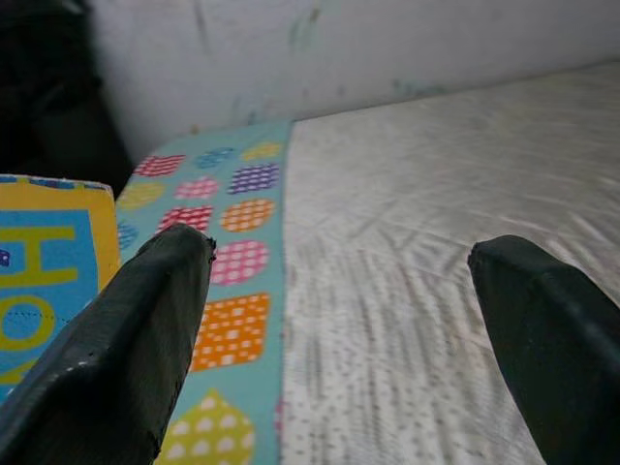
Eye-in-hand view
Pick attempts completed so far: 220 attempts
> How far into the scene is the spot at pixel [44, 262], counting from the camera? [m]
About 0.218 m from the camera.
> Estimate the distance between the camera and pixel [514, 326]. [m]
Roughly 0.083 m.
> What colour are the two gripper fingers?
The gripper fingers are black.
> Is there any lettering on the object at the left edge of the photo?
Yes, there is lettering on it.
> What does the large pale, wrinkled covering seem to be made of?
It seems to be made of fabric.
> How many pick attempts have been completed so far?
220 pick attempts have been completed so far.
